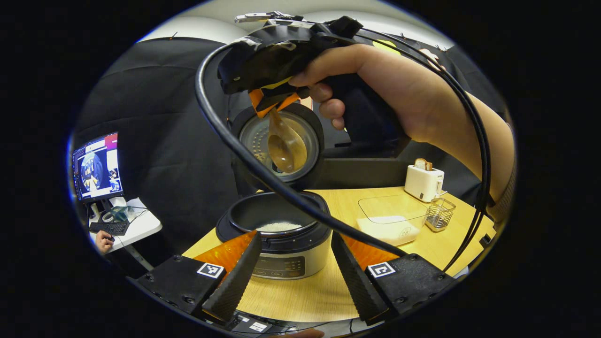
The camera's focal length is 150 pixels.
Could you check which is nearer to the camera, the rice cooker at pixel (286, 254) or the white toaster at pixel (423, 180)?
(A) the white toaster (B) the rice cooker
B
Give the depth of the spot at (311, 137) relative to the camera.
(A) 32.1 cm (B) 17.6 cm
A
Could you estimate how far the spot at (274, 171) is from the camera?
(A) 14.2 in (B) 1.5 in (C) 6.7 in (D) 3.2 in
A
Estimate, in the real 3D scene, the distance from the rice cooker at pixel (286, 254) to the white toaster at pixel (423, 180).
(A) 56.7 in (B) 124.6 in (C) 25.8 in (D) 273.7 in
C
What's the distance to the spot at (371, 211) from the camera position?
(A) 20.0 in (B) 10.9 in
A
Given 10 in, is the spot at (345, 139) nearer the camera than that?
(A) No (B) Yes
A
